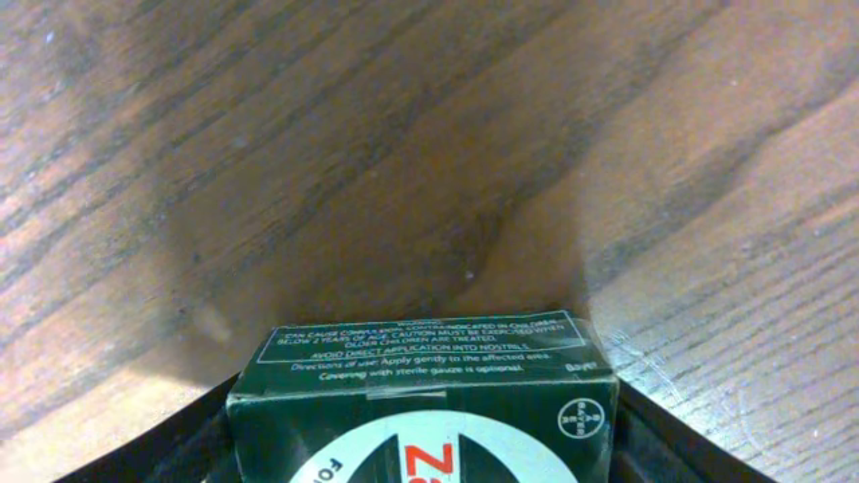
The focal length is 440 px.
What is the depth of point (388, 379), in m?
0.07
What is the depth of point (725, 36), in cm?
7.8
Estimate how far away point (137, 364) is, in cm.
9.8
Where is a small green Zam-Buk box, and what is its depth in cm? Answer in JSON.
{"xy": [470, 400], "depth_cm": 6.9}
